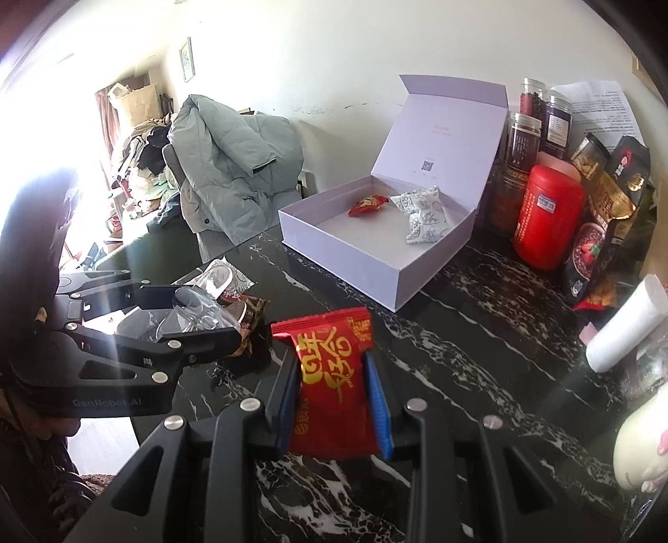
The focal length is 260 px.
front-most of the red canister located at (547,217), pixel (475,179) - the red canister located at (547,217)
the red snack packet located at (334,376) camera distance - 10.4 cm
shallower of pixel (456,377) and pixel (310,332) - pixel (310,332)
